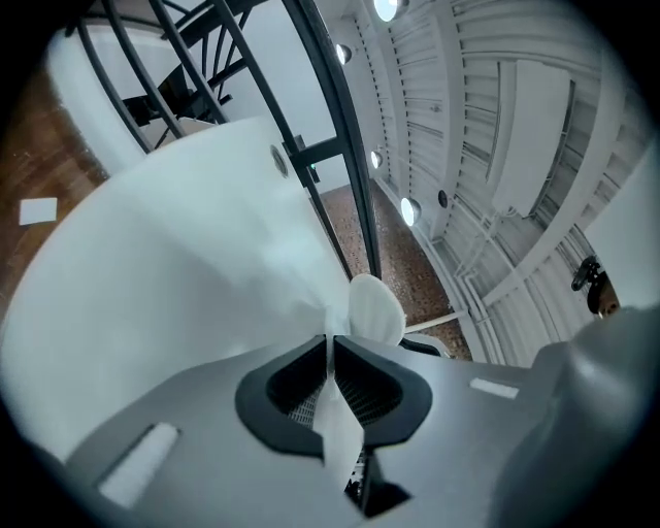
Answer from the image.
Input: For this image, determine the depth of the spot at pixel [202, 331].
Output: 0.067 meters
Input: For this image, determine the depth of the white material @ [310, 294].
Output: 0.250 meters
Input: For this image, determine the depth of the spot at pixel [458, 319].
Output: 2.274 meters
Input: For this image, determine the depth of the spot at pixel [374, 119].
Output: 3.863 meters
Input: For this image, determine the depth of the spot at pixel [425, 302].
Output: 2.738 meters
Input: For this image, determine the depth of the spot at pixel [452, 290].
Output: 2.592 meters
